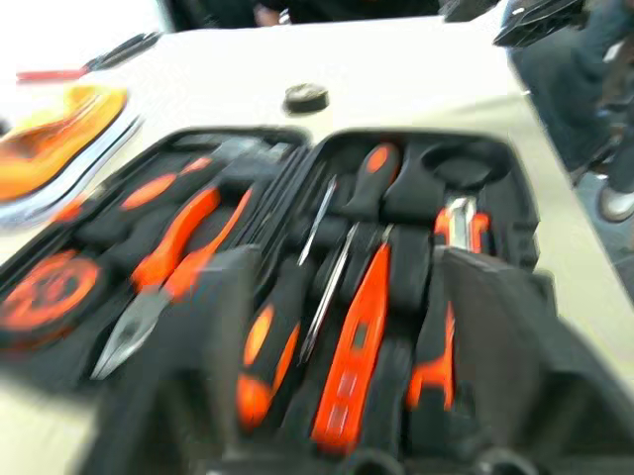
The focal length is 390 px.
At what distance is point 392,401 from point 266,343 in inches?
2.27

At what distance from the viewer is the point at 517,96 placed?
1.221 ft

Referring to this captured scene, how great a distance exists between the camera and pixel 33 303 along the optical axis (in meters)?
0.20

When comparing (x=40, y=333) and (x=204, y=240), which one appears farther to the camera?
(x=204, y=240)

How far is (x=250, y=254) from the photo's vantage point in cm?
10.6

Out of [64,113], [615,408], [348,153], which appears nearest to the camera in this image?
[615,408]

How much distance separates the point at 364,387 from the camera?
0.503 feet

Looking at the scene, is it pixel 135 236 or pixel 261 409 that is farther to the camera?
pixel 135 236

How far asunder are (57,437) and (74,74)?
51.9cm

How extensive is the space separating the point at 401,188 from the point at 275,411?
0.15m

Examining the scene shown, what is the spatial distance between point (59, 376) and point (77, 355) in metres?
0.01

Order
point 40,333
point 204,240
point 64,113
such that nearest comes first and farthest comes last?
point 40,333 < point 204,240 < point 64,113

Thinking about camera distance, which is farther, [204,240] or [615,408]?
[204,240]

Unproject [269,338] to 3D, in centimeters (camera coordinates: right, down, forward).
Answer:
(-2.1, 4.5, 17.3)

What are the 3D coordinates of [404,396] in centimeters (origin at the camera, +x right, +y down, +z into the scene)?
(3.4, 6.2, 15.1)

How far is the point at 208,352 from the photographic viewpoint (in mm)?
68

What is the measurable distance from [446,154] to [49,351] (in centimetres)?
26.5

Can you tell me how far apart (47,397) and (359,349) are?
5.52 inches

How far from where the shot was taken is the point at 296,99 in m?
0.39

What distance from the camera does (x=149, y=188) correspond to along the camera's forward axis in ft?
0.91

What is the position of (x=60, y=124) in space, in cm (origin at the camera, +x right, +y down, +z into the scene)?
(-23.0, -10.2, 34.9)

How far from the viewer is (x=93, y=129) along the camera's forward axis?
0.35 m

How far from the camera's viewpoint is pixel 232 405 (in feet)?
0.27
